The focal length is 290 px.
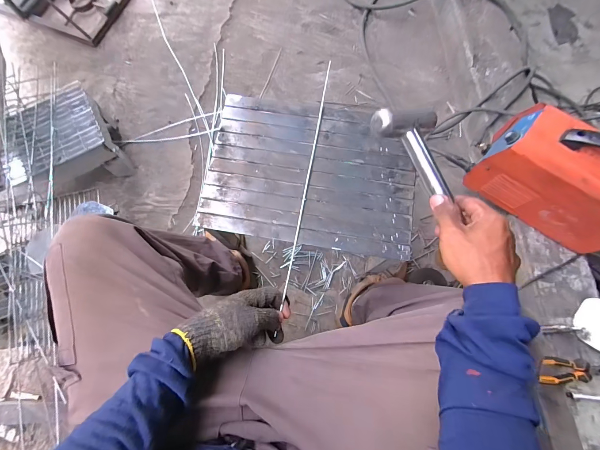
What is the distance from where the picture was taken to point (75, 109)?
2.651 ft

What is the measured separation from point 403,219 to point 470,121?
630 millimetres

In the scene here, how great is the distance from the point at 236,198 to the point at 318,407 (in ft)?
1.068

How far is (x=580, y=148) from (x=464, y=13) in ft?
1.989

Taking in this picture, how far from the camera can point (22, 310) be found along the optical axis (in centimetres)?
63.5

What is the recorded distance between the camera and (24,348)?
620 millimetres

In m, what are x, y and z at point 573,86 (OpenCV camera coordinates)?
(1.130, -0.569, 1.295)

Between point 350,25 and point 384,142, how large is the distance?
80.3cm

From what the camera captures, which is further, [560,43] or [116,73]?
[560,43]

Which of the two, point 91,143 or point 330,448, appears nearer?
point 330,448

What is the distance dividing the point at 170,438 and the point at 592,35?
210.4 centimetres

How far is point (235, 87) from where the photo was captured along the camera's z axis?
1.027m

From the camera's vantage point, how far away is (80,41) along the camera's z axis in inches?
42.64

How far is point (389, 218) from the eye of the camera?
47.5cm

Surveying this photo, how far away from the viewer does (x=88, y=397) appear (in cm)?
34.5

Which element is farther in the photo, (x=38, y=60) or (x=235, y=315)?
(x=38, y=60)

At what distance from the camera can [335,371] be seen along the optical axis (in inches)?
13.72

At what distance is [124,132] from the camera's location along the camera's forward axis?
979 millimetres

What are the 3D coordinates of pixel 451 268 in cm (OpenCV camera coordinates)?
(16.8, 4.9, 33.4)

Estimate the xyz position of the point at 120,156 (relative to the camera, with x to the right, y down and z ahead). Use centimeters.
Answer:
(-55.6, -20.7, 88.7)

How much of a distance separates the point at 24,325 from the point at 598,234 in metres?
1.303

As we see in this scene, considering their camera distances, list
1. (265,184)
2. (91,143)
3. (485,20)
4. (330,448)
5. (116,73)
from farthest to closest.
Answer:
(116,73) → (485,20) → (91,143) → (265,184) → (330,448)

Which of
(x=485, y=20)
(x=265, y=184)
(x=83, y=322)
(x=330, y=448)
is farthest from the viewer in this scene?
(x=485, y=20)
